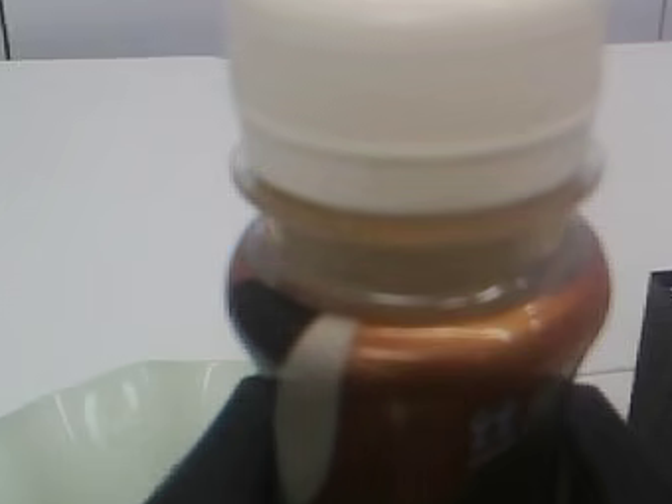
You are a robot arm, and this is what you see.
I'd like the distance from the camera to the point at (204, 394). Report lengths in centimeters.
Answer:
43.9 cm
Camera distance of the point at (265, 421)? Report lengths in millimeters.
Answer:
107 mm
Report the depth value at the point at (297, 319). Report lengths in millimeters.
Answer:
87 mm
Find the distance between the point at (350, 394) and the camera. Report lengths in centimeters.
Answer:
8.5 cm
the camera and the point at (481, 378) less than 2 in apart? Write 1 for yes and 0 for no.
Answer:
0
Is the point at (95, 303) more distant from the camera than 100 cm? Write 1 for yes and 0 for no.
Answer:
0
